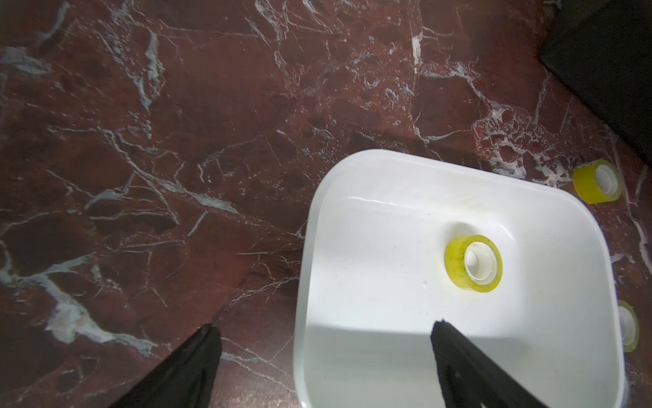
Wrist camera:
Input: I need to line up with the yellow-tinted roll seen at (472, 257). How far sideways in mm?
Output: The lateral move that lines the hand up with the yellow-tinted roll seen at (472, 257) is 145mm right.
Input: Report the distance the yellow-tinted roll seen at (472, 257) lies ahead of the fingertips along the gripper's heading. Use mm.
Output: Counting only the direction the gripper points, the yellow-tinted roll seen at (472, 257) is ahead of the jaw tips by 116mm.
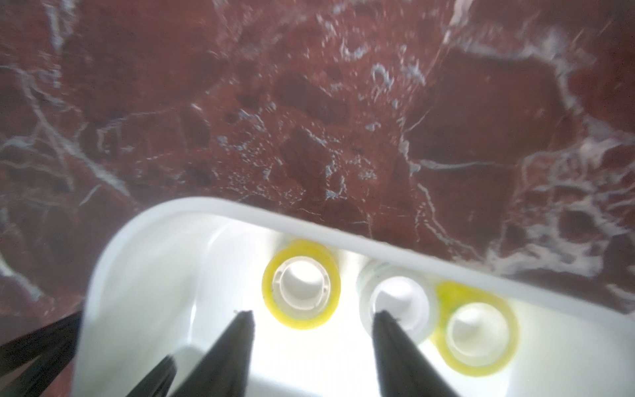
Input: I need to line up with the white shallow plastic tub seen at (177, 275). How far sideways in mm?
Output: The lateral move that lines the hand up with the white shallow plastic tub is 84mm left.
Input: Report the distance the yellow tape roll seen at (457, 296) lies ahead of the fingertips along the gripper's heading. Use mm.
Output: Counting only the direction the gripper points, the yellow tape roll seen at (457, 296) is ahead of the jaw tips by 32mm.
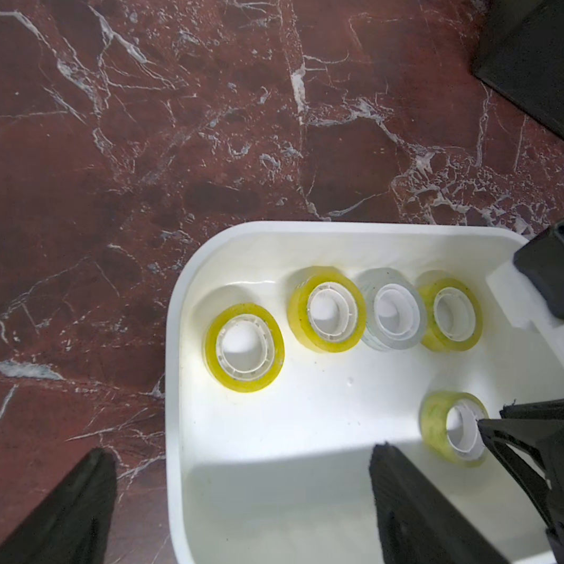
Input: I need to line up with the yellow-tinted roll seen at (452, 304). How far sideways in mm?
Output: The lateral move that lines the hand up with the yellow-tinted roll seen at (452, 304) is 155mm right.
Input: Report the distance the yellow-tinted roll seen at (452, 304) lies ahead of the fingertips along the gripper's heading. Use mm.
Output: Counting only the direction the gripper points, the yellow-tinted roll seen at (452, 304) is ahead of the jaw tips by 157mm.
